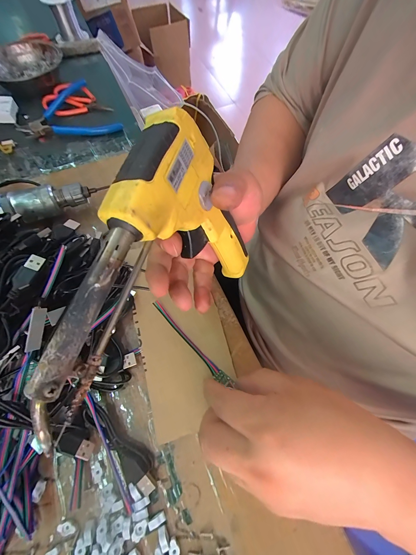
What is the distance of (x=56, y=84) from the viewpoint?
41.1 centimetres

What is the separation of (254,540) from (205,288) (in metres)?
0.198

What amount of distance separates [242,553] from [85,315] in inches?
8.55

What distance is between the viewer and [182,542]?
183 mm

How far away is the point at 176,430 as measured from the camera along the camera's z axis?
211 mm

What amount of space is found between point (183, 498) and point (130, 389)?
3.79 inches

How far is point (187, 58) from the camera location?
4.871 feet

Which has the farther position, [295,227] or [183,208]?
[295,227]

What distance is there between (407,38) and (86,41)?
1.970 feet

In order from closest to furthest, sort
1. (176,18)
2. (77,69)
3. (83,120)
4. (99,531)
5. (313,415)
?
1. (313,415)
2. (99,531)
3. (83,120)
4. (77,69)
5. (176,18)

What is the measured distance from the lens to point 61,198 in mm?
290

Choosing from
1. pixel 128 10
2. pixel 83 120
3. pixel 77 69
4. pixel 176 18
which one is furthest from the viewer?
pixel 176 18

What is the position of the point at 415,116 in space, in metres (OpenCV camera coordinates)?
(0.146, -0.113, 0.169)

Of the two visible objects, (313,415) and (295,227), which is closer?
(313,415)

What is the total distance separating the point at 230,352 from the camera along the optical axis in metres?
0.244

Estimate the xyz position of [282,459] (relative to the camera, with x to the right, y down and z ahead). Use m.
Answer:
(0.042, 0.103, 0.136)

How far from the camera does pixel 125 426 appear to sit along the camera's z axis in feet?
0.706

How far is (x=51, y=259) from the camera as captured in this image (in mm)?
220

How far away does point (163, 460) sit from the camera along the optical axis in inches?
8.08

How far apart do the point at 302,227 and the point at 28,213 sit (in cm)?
31.2

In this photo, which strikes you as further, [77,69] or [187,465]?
[77,69]

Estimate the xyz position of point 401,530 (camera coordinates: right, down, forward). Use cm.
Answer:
(10.6, 13.8, 13.2)

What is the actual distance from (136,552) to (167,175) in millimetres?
265
